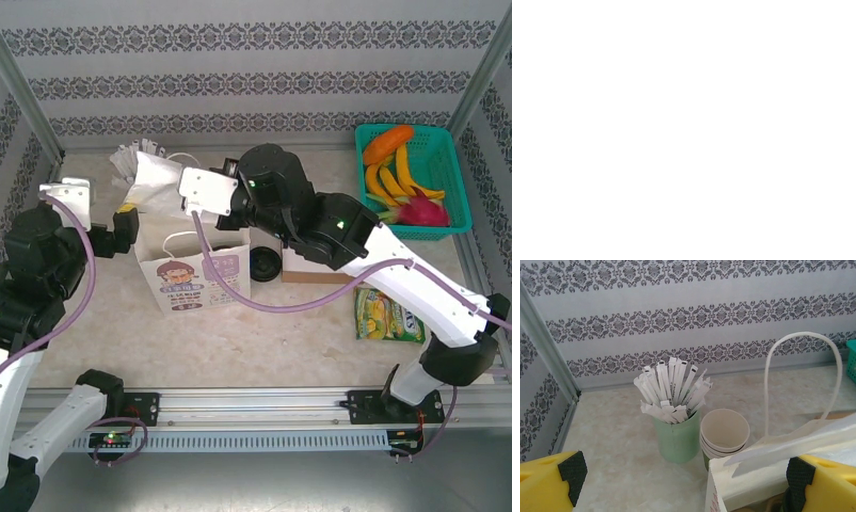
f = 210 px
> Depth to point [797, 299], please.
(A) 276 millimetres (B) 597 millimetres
(B) 597 millimetres
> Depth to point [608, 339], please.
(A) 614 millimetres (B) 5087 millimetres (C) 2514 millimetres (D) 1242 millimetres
(A) 614 millimetres
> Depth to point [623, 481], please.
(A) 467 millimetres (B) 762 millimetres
(A) 467 millimetres
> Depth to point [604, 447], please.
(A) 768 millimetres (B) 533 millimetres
(B) 533 millimetres
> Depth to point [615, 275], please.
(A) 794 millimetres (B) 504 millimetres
(B) 504 millimetres
